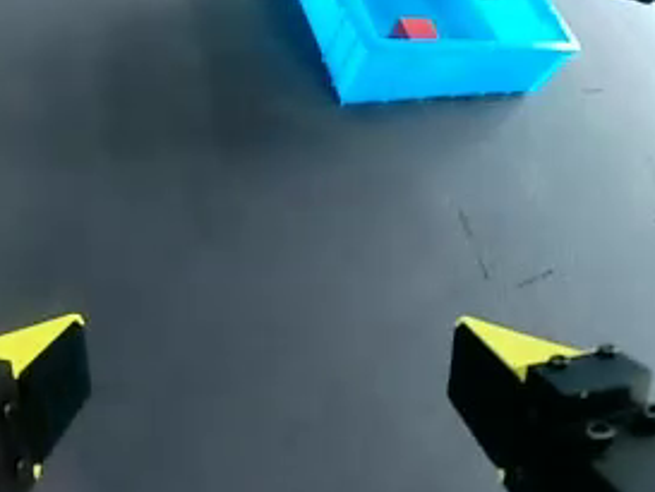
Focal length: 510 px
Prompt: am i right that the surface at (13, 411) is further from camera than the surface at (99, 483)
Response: no

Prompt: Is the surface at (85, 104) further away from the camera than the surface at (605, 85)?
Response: no

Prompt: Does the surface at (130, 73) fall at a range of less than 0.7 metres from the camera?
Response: yes

